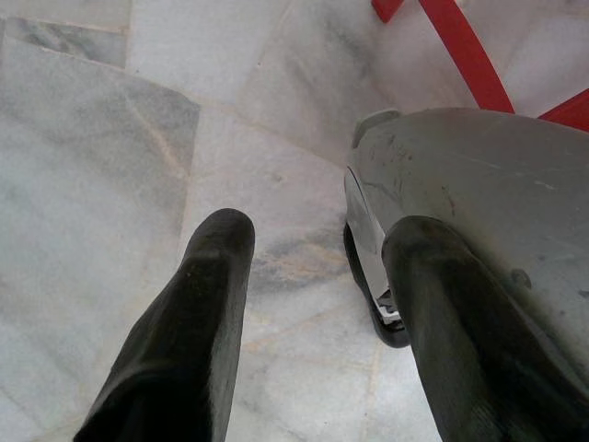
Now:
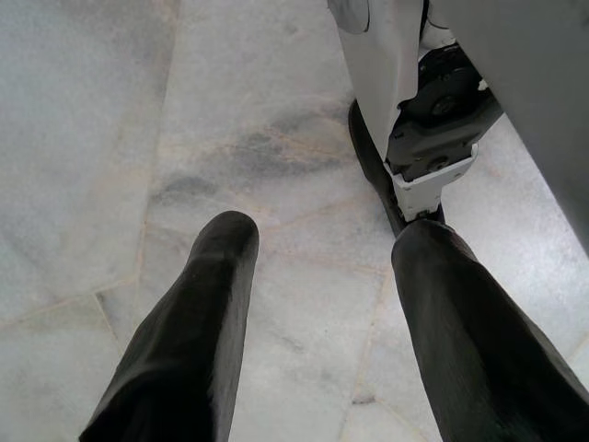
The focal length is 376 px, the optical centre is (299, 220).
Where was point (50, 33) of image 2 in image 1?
[91, 192]
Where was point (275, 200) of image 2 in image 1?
[274, 311]
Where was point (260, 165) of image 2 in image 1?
[260, 283]
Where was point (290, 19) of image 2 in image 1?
[276, 171]
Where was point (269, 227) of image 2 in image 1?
[269, 335]
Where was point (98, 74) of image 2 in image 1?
[127, 220]
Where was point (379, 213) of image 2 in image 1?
[361, 317]
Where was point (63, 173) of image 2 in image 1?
[99, 299]
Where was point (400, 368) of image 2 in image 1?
out of view
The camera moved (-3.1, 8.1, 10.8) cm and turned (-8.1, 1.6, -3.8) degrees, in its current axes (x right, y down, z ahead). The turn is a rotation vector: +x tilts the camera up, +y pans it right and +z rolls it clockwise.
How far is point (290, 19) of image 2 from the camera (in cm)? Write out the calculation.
In image 1: (276, 171)
Lens distortion: small
Without the rotation = (276, 171) rotated by (8.1, -1.6, 3.8) degrees = (270, 114)
Disparity in y = 114 - 19 = 95 px
Pixels from centre = 114 - 220 = -106 px
Depth = (focal length × move down - pixels from centre × move ahead) / disparity = (376 × 8.1 - (-106) × 10.8) / 95 = (3045.6 - (-1144.8)) / 95 = 4190.4 / 95 = 44.1 cm
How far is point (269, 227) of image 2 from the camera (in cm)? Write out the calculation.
In image 1: (269, 335)
Lens distortion: small
Without the rotation = (269, 335) rotated by (8.1, -1.6, 3.8) degrees = (254, 277)
Disparity in y = 277 - 227 = 50 px
Pixels from centre = 277 - 220 = 57 px
Depth = (focal length × move down - pixels from centre × move ahead) / disparity = (376 × 8.1 - 57 × 10.8) / 50 = (3045.6 - 615.6) / 50 = 2430 / 50 = 48.6 cm
